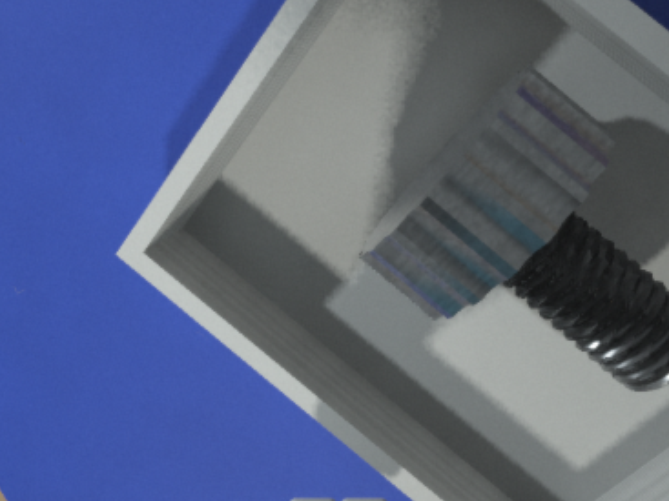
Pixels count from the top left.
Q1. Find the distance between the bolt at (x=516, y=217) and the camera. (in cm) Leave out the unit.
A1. 8.3

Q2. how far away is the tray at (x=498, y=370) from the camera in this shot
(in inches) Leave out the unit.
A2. 5.1

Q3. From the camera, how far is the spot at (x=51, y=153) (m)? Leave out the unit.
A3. 0.136

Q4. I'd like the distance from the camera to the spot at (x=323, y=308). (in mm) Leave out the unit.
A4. 132

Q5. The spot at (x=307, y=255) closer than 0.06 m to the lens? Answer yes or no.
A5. no

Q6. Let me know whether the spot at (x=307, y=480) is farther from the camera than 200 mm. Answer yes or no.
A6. no

